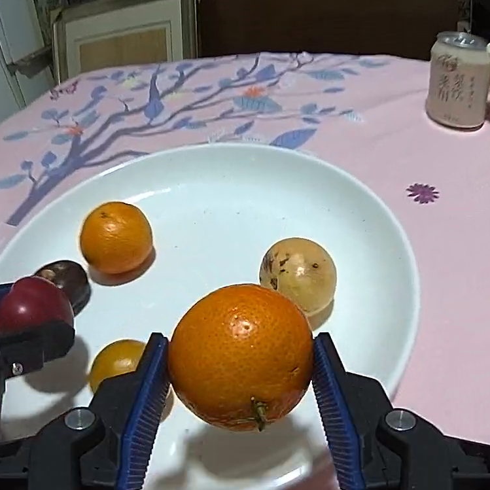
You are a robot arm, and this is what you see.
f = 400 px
<question>What's nearer the camera in this picture, the small yellow fruit near (299, 269) or the can near (459, 74)?
A. the can
B. the small yellow fruit</question>
<answer>B. the small yellow fruit</answer>
<question>Could you tell me the width of the large orange near (241, 349)?
A. 379 mm
B. 86 mm
C. 41 mm
D. 181 mm</question>
<answer>C. 41 mm</answer>
